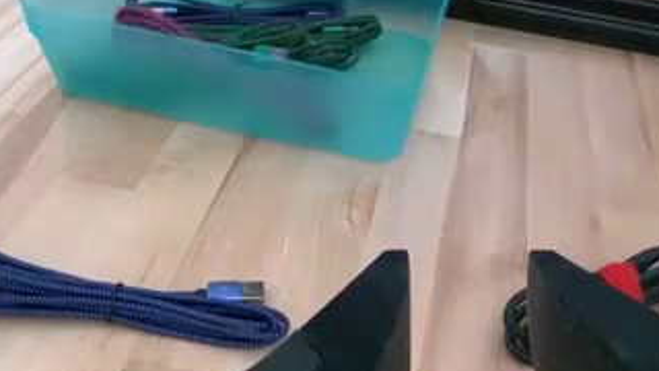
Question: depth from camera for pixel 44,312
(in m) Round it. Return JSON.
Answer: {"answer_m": 0.34}

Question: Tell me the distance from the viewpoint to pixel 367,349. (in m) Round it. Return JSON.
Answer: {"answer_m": 0.07}

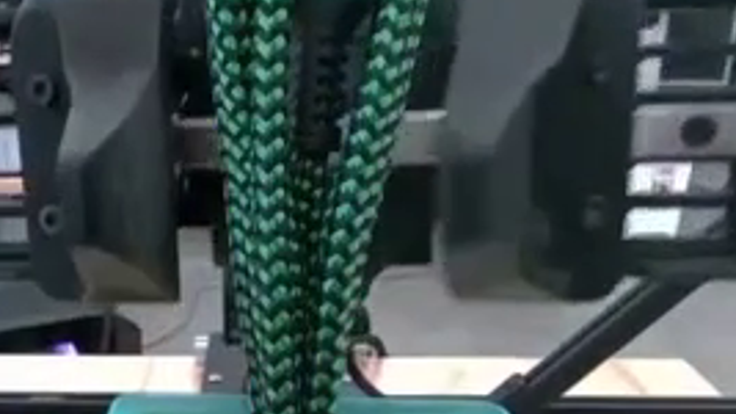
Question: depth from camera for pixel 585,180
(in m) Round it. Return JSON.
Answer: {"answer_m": 0.16}

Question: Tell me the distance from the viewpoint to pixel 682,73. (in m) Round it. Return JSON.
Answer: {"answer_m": 0.18}

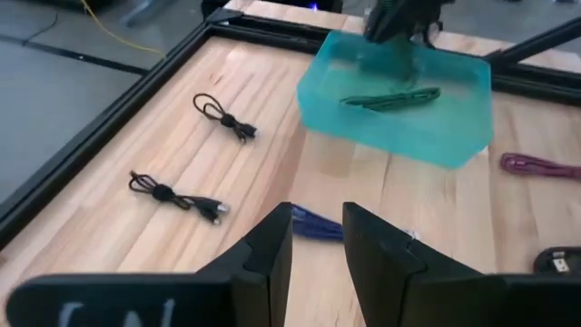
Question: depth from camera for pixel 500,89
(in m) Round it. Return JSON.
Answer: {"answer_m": 0.50}

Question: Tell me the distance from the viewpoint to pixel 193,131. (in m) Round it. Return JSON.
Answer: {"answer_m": 0.44}

